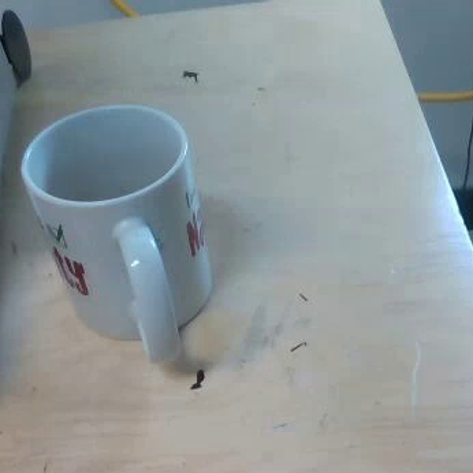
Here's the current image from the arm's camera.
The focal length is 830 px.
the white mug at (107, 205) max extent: 122 millimetres.
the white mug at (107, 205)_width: 78 millimetres.
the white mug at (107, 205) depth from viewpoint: 383 millimetres.
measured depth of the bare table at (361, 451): 393 millimetres.
